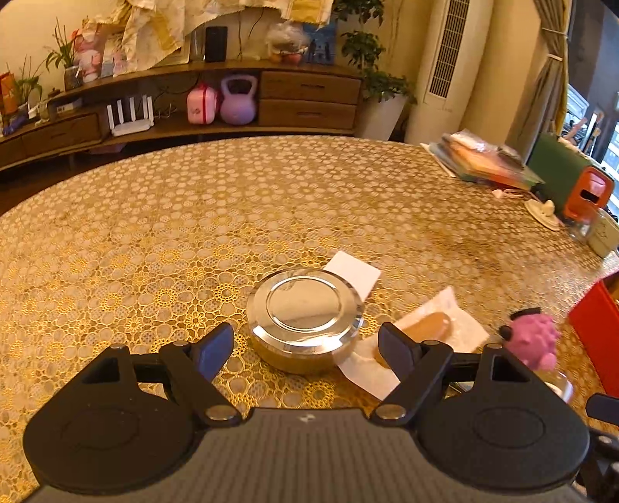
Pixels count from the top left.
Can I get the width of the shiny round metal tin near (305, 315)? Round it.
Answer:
3 inches
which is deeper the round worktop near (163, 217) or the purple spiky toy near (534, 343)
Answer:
The round worktop
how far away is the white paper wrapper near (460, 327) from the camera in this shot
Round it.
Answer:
8 inches
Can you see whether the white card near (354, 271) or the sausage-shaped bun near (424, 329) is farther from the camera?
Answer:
The white card
